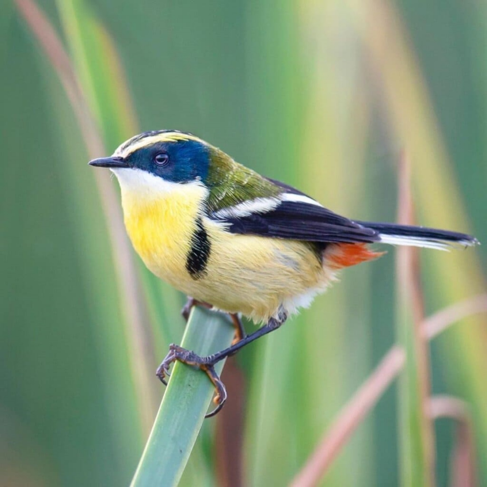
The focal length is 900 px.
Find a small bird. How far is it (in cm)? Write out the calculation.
Position in the image: (238, 235)
Edge pixels: (92, 165), (475, 244)
Span in the image = √((475 - 92)² + (244 - 165)²) = 391 px
True span ≈ 10.1 cm
Depth = focal length · true span / span in the image = 900 · 10.1 / 391 = 23.2 cm
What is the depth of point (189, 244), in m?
0.225
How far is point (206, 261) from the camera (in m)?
0.226
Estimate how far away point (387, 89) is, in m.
0.267
